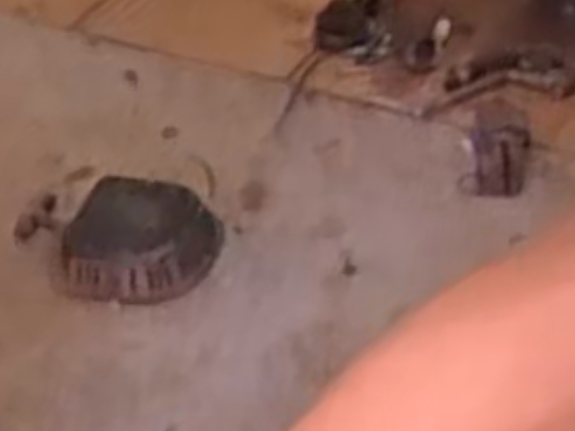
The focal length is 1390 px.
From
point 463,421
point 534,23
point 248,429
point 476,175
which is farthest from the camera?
point 534,23

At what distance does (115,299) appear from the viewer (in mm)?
1370

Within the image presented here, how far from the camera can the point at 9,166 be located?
62.86 inches

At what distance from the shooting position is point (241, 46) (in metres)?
1.669

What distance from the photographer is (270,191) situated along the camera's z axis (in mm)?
1484

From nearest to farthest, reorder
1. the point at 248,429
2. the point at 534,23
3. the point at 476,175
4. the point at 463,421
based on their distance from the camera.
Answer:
1. the point at 463,421
2. the point at 248,429
3. the point at 476,175
4. the point at 534,23

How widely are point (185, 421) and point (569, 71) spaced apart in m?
0.589

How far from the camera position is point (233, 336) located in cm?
133.2

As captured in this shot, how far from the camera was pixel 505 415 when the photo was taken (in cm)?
46.2

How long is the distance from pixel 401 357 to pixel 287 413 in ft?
2.705

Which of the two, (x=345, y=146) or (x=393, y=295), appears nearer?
(x=393, y=295)

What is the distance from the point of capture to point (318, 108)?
5.089ft

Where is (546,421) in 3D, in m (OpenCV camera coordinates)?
(0.087, 0.069, 0.467)

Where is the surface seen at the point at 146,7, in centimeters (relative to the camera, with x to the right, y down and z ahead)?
(-17.9, -26.5, 175.6)

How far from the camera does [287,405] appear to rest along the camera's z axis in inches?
50.43

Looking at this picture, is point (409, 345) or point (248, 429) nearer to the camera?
point (409, 345)

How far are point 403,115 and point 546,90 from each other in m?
0.157

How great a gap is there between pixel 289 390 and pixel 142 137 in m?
0.416

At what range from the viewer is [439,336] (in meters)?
0.465

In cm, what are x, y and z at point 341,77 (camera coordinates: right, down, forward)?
(6.2, -15.8, 158.0)

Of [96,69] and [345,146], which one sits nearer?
[345,146]

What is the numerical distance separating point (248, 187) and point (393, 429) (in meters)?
1.034

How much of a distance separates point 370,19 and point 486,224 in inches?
14.60
